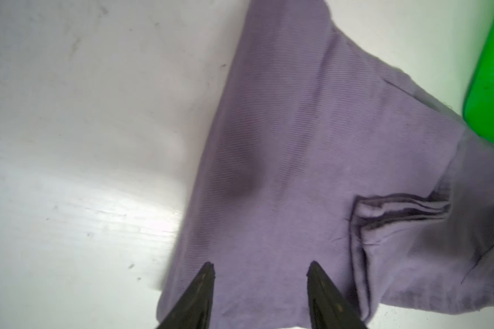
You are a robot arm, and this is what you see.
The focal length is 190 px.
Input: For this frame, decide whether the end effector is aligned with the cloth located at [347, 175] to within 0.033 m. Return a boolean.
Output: false
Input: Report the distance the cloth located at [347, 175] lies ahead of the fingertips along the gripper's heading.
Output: 7.9 cm
